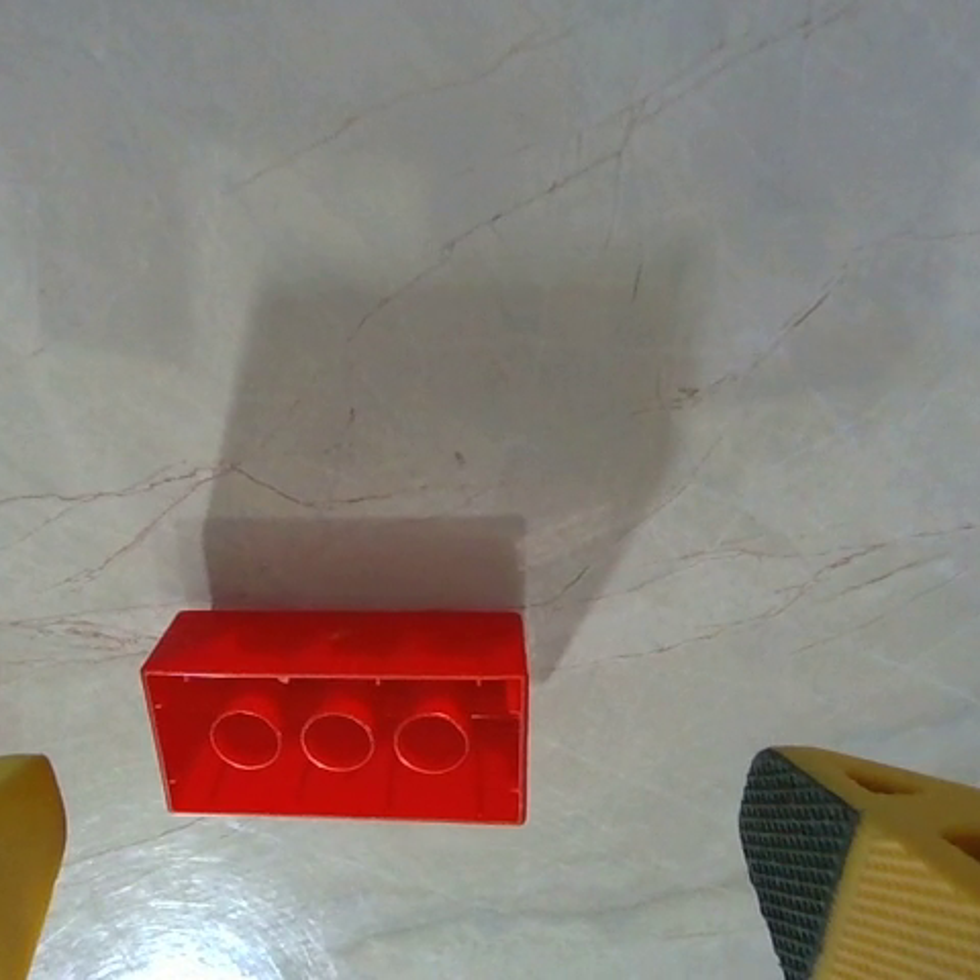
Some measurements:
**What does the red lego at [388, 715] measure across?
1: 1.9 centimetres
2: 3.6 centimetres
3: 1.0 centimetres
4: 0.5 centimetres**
2

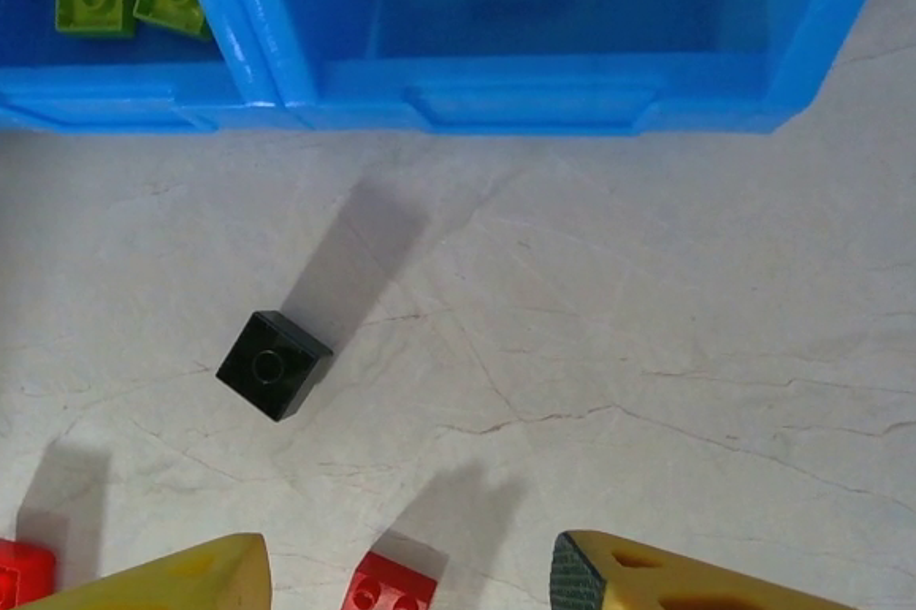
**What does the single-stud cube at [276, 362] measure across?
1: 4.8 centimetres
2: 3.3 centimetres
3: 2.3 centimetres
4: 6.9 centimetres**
2

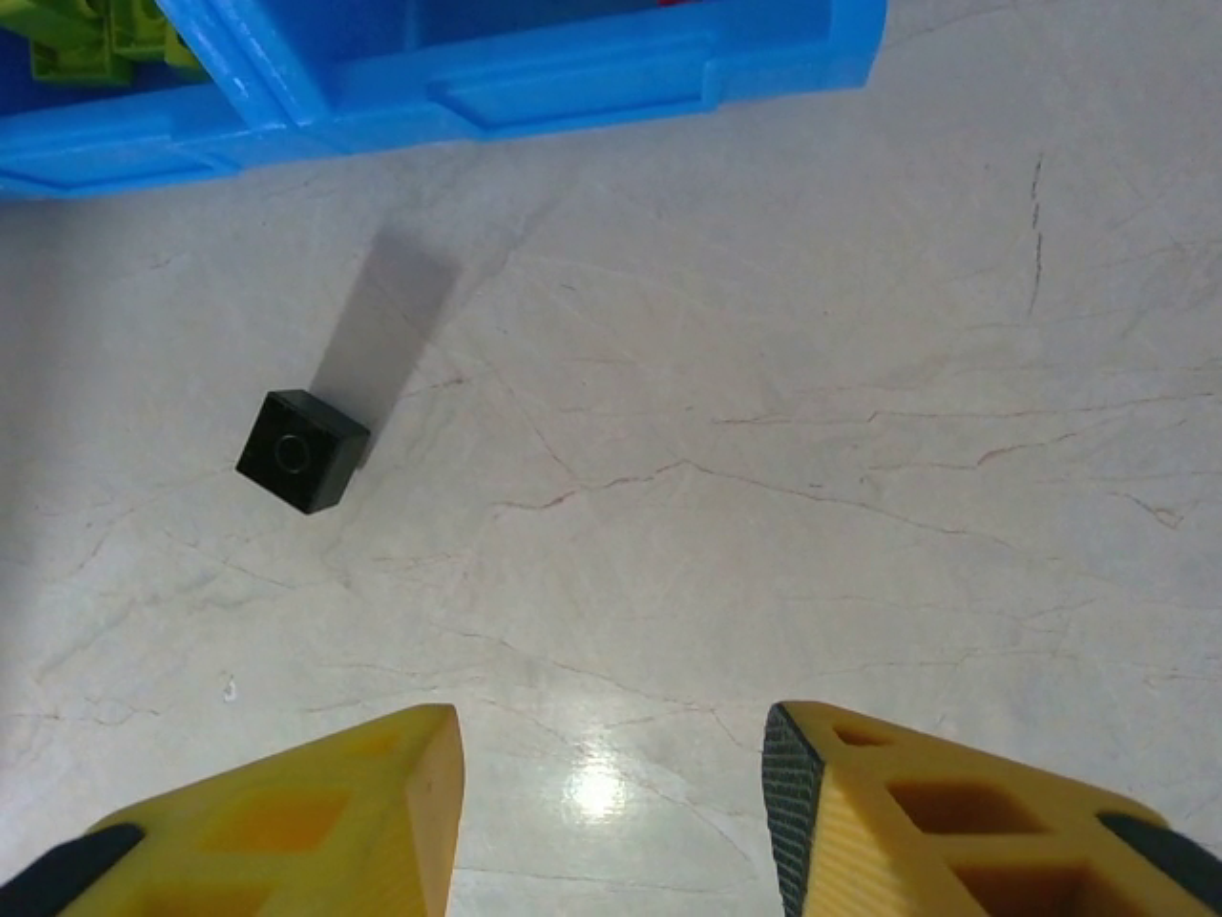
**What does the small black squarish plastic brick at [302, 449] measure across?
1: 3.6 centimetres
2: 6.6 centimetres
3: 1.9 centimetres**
1

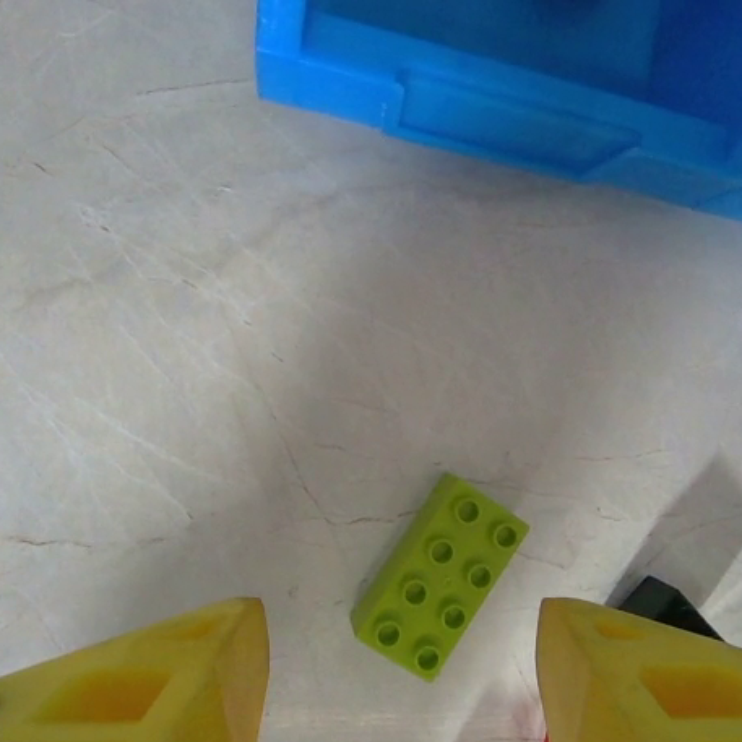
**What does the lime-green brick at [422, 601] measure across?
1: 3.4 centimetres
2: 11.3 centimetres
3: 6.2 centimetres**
1

